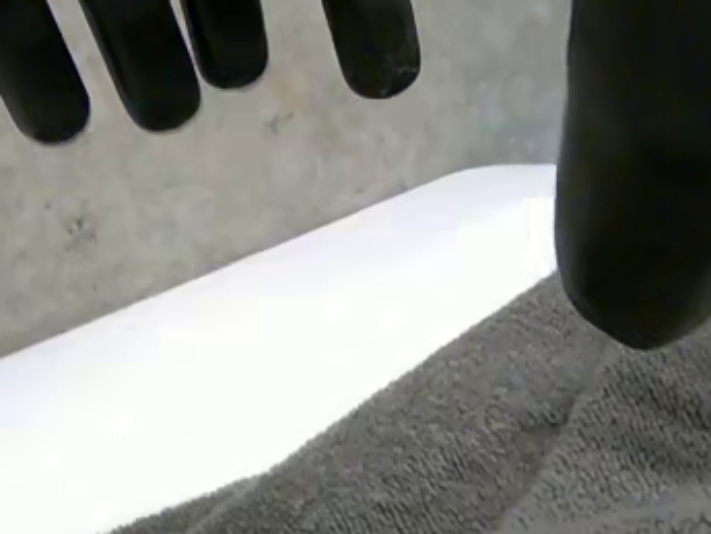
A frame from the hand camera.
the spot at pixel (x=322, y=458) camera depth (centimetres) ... 25.0
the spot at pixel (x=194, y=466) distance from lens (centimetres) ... 38.1
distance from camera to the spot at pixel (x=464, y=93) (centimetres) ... 88.5
